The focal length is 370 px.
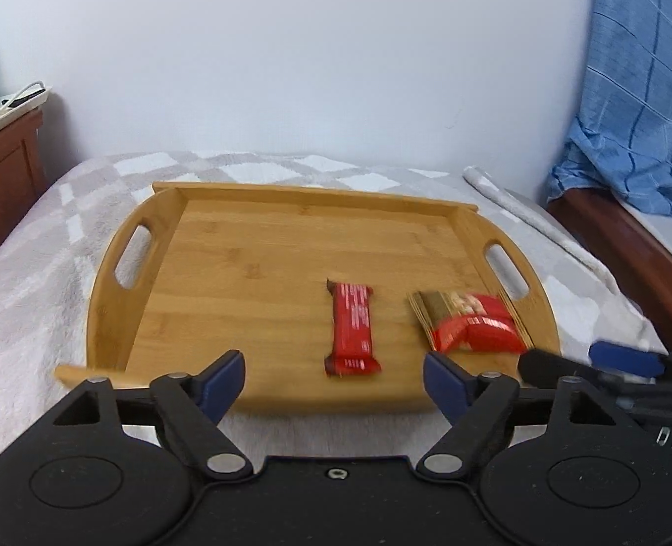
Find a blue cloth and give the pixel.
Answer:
(646, 103)

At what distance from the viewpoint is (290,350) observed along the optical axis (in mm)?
248

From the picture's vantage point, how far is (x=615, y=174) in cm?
52.5

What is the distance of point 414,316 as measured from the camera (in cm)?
29.0

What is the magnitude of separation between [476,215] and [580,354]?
191 millimetres

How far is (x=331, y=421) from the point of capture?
22.0cm

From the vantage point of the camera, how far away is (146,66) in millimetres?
458

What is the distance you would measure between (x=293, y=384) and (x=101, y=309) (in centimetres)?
14.1

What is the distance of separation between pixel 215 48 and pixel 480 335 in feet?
1.721

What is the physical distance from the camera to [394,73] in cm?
52.6

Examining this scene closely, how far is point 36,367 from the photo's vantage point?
0.201m

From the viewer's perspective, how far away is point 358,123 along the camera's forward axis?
578 millimetres

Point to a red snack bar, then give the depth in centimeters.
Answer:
(352, 330), 24.8 centimeters

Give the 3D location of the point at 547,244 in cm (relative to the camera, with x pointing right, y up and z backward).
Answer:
(29.8, 3.9, -45.8)

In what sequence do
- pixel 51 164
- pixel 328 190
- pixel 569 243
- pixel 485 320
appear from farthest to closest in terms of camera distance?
pixel 51 164, pixel 569 243, pixel 328 190, pixel 485 320

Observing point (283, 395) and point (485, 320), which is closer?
point (283, 395)

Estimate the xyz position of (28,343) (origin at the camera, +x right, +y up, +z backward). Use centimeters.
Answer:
(-24.9, -5.8, -21.9)

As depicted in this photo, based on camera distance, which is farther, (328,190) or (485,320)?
(328,190)

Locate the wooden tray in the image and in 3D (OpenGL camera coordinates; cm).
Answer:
(220, 276), at (-9.5, -0.3, -29.4)

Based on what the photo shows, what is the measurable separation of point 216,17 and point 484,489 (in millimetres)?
598
